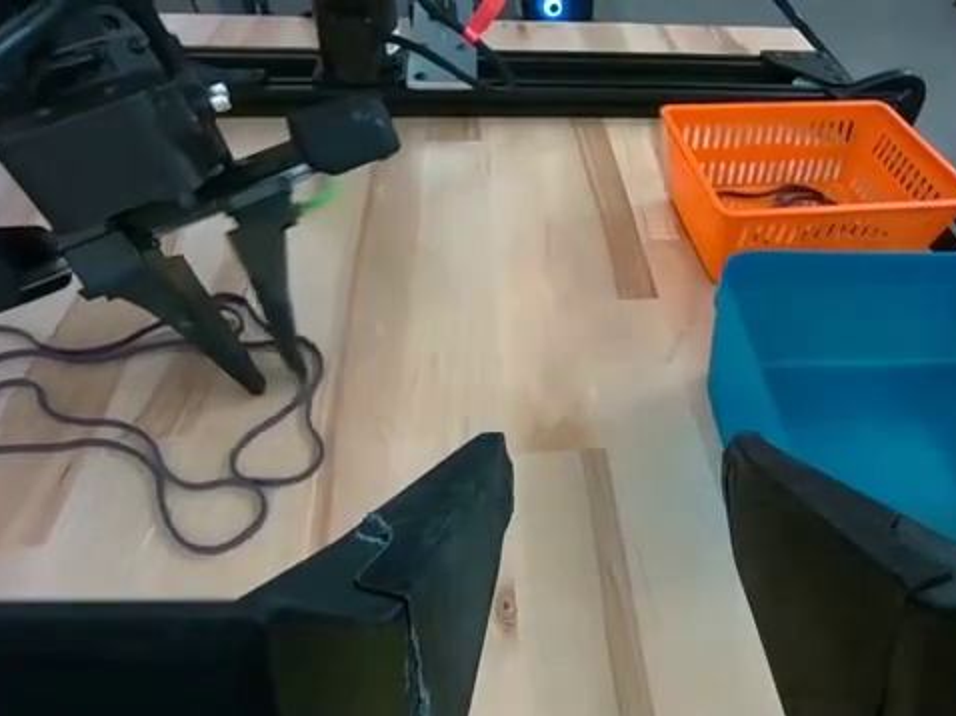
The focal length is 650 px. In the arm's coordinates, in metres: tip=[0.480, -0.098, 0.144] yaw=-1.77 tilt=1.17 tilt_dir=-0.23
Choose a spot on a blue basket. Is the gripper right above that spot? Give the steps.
Blue basket: pixel (929, 401)
Going straight down, the gripper lands: below the picture
Offset right in the picture ≈ 0.177 m
Offset up in the picture ≈ 0.147 m
Picture right, in the arm's axes = (cos(yaw), sin(yaw)) = (cos(-1.77), sin(-1.77)) = (-0.198, -0.980)
Picture up, in the arm's axes = (-sin(yaw), cos(yaw)) = (0.980, -0.198)
Move = offset right × picture right + offset up × picture up = 0.177 × (-0.198, -0.980) + 0.147 × (0.980, -0.198) = (0.109, -0.203) m
New position = tip + move = (0.480, -0.098) + (0.109, -0.203) = (0.589, -0.301) m
Distance to move = √(0.109² + (-0.203)²) = 0.230 m
Lined up (within 0.02 m)? 0.230 ≥ 0.02, so no
